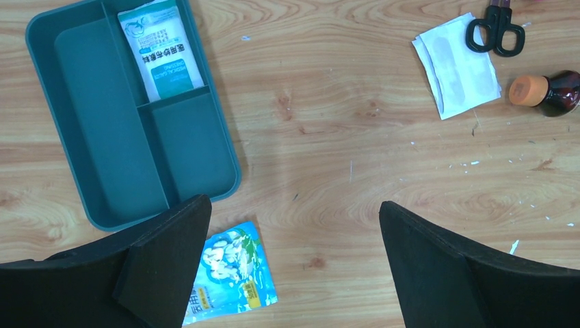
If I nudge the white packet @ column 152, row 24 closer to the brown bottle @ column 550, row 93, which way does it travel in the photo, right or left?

right

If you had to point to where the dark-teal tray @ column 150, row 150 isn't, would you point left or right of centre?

right

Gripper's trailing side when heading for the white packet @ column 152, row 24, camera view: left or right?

right

